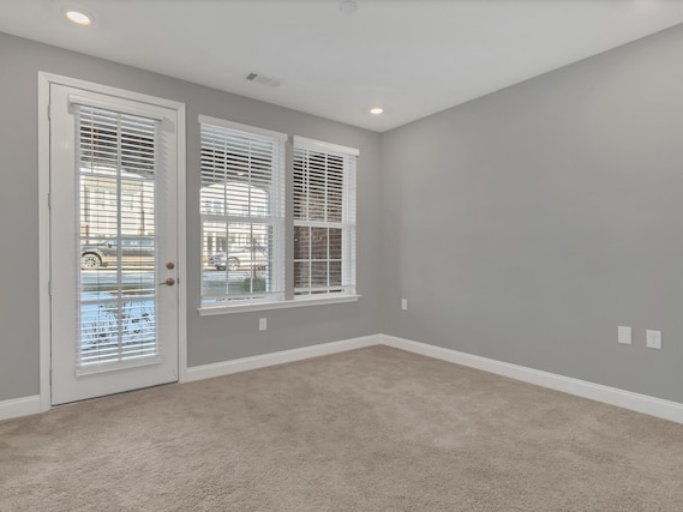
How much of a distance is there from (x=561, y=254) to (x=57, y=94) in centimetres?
406

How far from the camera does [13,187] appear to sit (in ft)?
8.71

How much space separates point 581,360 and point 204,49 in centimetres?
376

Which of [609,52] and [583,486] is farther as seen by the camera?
[609,52]

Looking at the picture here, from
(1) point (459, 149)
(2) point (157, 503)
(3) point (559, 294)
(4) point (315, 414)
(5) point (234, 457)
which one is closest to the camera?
(2) point (157, 503)

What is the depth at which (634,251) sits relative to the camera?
2.92m

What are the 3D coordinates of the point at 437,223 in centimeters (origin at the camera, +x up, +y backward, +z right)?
(35, -431, 103)

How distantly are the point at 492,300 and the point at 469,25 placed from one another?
2.33 m

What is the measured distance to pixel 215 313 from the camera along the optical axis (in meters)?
3.57

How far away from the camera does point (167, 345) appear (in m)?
3.32

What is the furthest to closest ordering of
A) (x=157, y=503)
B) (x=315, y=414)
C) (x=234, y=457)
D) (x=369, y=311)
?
(x=369, y=311) > (x=315, y=414) > (x=234, y=457) > (x=157, y=503)

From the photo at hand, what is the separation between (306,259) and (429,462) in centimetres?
256

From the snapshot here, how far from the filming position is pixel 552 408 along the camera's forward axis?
2.94 m

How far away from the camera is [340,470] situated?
2.06 meters

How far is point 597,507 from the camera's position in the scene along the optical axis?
1.81 metres

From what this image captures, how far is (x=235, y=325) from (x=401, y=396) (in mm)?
1642

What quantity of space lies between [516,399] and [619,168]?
189 cm

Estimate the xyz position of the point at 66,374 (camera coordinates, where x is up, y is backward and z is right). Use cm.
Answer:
(-87, -285, -202)

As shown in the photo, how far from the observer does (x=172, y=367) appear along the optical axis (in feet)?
10.9

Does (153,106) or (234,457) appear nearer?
(234,457)

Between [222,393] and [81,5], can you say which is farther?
[222,393]

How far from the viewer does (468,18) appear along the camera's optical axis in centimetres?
259

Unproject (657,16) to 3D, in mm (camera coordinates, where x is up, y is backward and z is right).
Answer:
(1537, -2621, 2018)
